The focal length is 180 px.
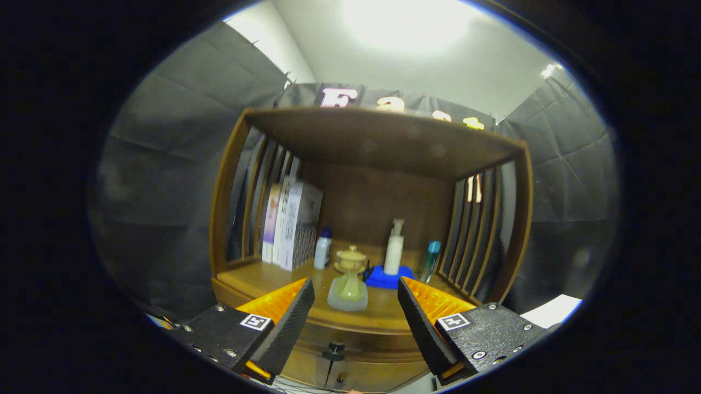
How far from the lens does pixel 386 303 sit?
0.309 meters

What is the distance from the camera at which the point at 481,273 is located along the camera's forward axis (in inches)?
11.21

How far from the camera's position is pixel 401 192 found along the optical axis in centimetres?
56.7

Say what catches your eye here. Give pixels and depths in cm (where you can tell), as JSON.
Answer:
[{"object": "wooden cabinet", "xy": [378, 230], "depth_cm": 56.7}, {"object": "blue tray", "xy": [390, 278], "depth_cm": 40.9}, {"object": "small dark knob", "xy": [334, 349]}, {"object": "tan lidded cup", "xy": [351, 259], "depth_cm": 44.5}, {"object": "slim teal bottle", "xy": [430, 261], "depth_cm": 45.1}, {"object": "small white bottle", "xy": [323, 249], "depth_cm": 45.3}]

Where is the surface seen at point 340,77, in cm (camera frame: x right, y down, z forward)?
(-21.9, -220.6, 205.3)

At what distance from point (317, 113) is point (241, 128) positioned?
0.157m

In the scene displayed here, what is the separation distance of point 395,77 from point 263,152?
259.9cm

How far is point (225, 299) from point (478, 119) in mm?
1873

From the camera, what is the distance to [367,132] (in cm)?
31.0

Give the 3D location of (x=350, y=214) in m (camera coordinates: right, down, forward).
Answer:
(-0.013, 0.037, 0.578)

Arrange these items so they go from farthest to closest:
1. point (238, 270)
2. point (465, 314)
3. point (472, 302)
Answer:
1. point (238, 270)
2. point (472, 302)
3. point (465, 314)

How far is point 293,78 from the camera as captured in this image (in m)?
1.154

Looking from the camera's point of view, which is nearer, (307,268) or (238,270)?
(238,270)

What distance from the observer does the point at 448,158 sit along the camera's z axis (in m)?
0.368

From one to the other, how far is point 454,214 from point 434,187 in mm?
126

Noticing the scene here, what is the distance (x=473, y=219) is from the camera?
0.380 m

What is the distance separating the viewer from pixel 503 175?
0.923 m

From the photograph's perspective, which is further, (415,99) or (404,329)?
(415,99)
